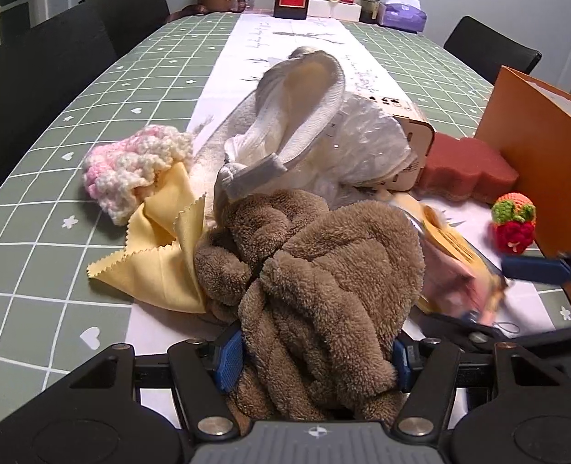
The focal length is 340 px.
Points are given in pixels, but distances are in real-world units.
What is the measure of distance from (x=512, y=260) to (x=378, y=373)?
15.2cm

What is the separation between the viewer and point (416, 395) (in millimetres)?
68

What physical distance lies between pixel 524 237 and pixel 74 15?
0.691m

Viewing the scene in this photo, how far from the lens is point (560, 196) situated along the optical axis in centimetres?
22.8

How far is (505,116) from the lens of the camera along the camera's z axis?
30.0 cm

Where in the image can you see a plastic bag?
(297, 122)

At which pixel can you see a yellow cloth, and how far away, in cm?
(160, 255), 18.3 cm

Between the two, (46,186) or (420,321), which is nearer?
(420,321)

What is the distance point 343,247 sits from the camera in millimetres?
127

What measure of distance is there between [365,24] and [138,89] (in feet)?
2.664

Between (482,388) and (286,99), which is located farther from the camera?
(286,99)

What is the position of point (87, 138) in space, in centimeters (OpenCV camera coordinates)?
(-21.9, -10.3, 32.0)

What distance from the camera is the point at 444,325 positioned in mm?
156

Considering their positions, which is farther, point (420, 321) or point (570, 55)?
point (570, 55)

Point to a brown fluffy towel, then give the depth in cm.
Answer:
(315, 278), 12.0 cm

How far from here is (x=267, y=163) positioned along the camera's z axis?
0.472 ft

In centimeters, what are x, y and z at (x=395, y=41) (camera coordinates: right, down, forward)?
(27.8, -50.8, 77.1)

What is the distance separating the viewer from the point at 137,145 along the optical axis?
9.47 inches

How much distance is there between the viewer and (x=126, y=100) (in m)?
0.387

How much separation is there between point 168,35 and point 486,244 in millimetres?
732
